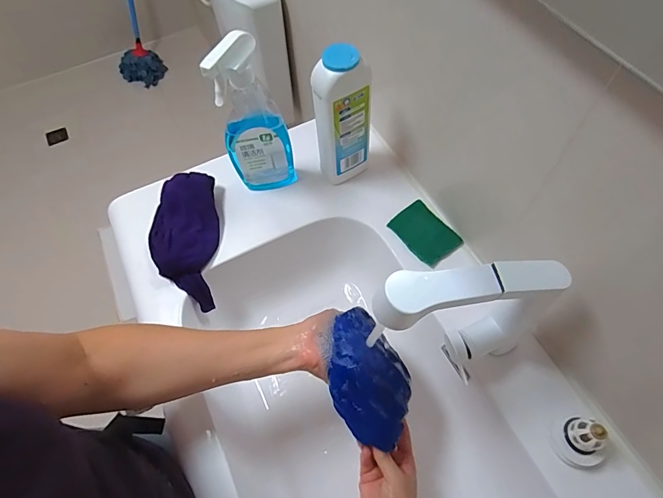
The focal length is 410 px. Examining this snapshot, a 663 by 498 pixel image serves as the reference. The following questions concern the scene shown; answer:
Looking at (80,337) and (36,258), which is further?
(36,258)

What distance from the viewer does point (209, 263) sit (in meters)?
0.625

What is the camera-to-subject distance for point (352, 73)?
522 mm

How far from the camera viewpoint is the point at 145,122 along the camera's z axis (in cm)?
209.1

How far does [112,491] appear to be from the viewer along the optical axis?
296mm

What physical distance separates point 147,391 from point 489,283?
350 mm

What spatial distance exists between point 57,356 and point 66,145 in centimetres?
200.8

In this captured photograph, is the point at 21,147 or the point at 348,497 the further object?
the point at 21,147

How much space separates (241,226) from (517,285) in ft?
1.455

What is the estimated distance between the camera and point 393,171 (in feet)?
2.302

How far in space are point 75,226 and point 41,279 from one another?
0.936ft

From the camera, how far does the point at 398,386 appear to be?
49.5 cm

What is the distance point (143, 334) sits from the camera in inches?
16.93

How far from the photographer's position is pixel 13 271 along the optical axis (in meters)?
1.850

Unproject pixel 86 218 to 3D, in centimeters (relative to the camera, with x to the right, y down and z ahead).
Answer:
(-121.0, -15.2, 202.7)

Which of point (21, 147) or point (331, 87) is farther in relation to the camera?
point (21, 147)

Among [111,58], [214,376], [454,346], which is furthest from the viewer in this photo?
[111,58]

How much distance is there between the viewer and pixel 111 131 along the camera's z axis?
2051 mm

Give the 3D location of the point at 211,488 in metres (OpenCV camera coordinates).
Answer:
(-0.144, 0.287, 0.493)

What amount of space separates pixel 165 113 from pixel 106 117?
0.278 m

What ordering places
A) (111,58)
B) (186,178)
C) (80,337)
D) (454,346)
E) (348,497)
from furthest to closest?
1. (111,58)
2. (186,178)
3. (348,497)
4. (454,346)
5. (80,337)

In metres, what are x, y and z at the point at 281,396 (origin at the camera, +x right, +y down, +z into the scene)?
(-0.078, 0.232, 0.649)

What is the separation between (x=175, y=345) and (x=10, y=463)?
21.1 centimetres
